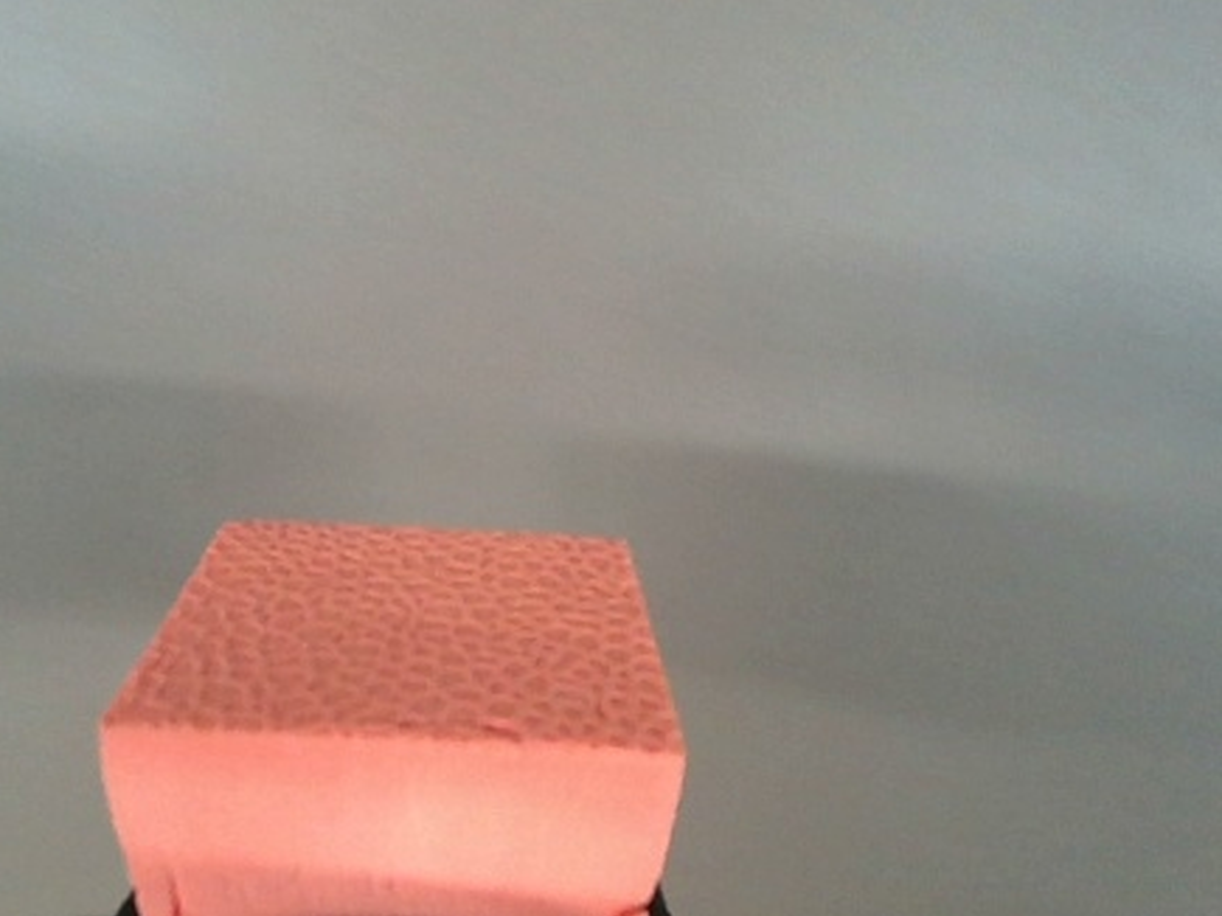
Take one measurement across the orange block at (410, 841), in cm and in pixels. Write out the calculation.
Real size ≈ 5.8 cm
Edges: (122, 841), (667, 841)
Size in the image = 667 - 122 = 545 px
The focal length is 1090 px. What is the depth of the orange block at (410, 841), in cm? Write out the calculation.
Distance from the camera = focal length · real size / size in the image = 1090 · 5.8 / 545 = 11.6 cm
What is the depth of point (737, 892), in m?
0.346
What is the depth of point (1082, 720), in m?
0.321
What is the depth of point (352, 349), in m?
0.308
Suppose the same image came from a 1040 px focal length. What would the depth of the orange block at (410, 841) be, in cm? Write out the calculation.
Distance from the camera = focal length · real size / size in the image = 1040 · 5.8 / 545 = 11.1 cm
